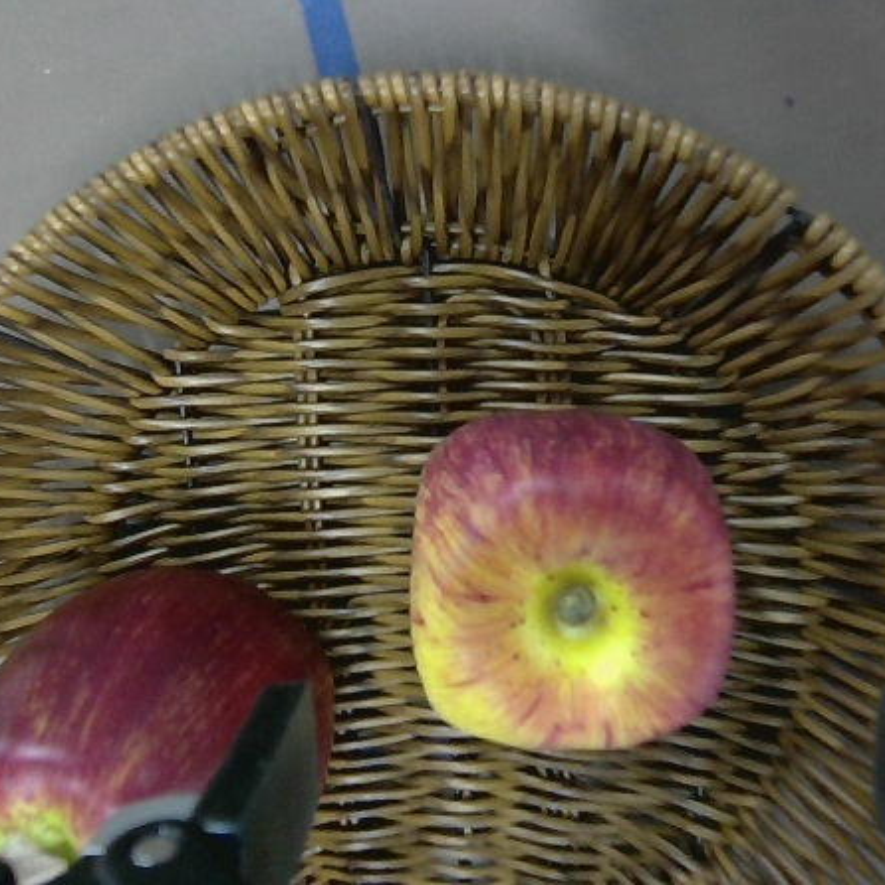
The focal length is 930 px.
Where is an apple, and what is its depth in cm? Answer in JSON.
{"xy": [576, 588], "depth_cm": 16.8}
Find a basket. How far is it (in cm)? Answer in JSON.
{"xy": [213, 368], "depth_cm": 23.4}
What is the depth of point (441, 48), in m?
0.22
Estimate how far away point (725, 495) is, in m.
0.23
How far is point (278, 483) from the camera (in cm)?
23.6
